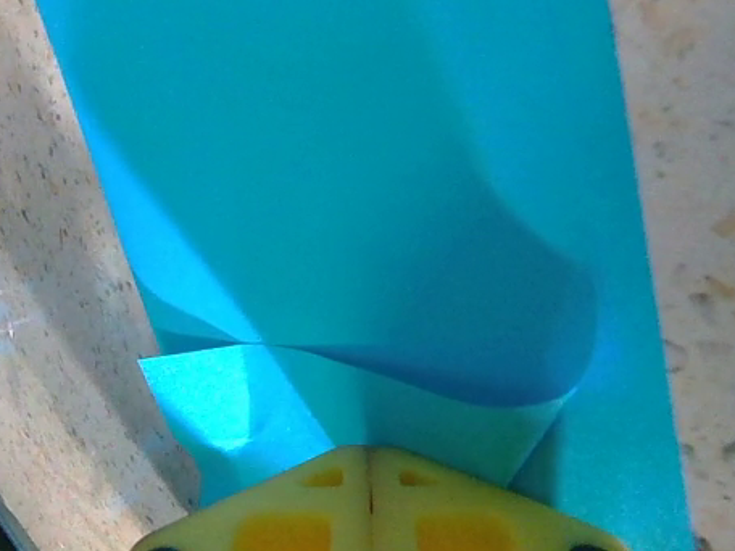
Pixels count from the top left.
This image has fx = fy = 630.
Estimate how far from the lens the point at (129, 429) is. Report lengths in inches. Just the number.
6.6
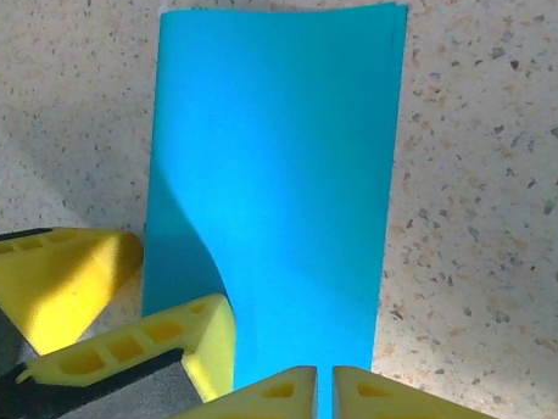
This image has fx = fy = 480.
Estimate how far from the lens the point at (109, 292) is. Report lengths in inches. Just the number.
8.4
